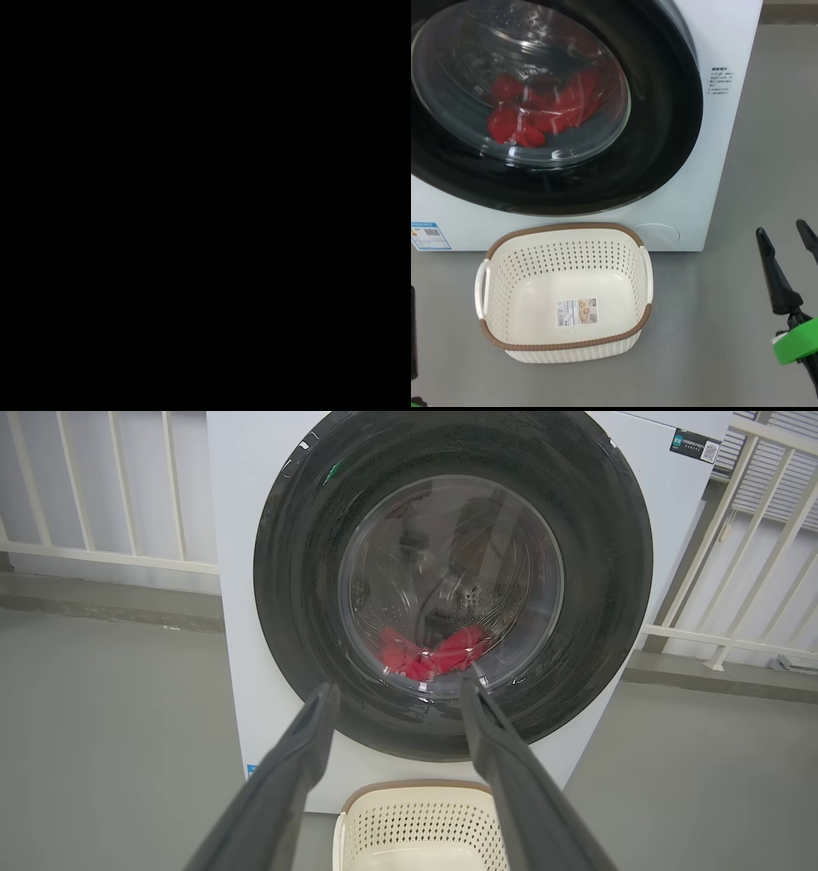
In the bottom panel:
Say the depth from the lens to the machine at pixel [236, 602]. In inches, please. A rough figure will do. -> About 15 in from the camera.
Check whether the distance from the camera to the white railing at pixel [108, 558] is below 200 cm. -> Yep.
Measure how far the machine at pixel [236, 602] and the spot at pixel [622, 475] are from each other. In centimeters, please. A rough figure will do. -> About 45 cm.
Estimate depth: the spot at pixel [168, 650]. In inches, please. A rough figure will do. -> Depth: 37 in.
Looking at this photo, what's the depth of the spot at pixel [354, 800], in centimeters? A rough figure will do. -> Roughly 46 cm from the viewpoint.
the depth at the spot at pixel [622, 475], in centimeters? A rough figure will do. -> It's 30 cm away.
